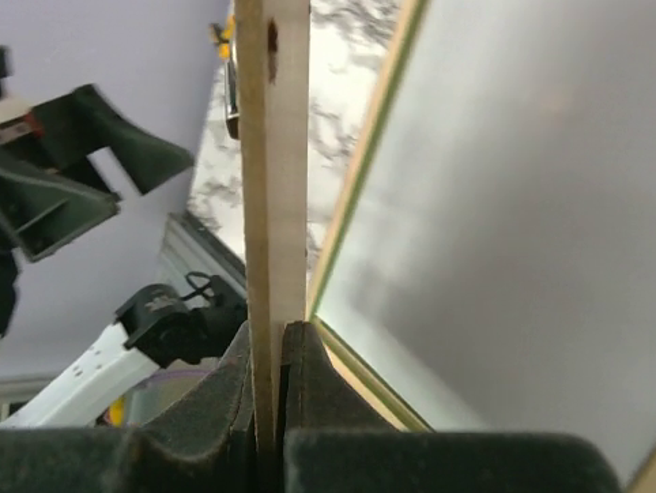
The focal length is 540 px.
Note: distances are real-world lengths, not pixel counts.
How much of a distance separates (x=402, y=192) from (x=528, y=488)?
0.45 meters

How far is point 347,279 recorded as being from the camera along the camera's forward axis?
1.728ft

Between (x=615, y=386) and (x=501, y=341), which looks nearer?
(x=615, y=386)

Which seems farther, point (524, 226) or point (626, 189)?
point (524, 226)

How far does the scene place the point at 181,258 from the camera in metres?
0.84

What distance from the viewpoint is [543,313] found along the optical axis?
0.37 meters

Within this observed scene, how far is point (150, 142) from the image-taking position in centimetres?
41.3

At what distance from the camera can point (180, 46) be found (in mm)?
772

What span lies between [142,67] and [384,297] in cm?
51.3

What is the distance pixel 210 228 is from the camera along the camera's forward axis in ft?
2.51

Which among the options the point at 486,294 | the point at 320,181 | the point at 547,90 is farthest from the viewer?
the point at 320,181

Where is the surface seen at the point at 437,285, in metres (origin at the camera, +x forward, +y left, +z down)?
(0.439, -0.089, 0.032)

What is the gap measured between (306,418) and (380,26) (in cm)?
48.7

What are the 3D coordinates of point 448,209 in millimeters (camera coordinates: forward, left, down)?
(435, -96, -30)

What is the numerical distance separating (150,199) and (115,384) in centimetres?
36.5

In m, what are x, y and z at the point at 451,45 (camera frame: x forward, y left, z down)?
(0.439, -0.099, -0.162)

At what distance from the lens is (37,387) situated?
2.633ft

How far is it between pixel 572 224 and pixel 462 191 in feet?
0.30

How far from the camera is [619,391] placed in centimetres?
32.8

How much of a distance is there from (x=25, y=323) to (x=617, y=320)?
815mm

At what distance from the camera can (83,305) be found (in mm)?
855

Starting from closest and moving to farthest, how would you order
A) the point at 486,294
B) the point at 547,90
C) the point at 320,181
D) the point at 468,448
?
the point at 468,448, the point at 547,90, the point at 486,294, the point at 320,181

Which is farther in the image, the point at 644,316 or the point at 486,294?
the point at 486,294
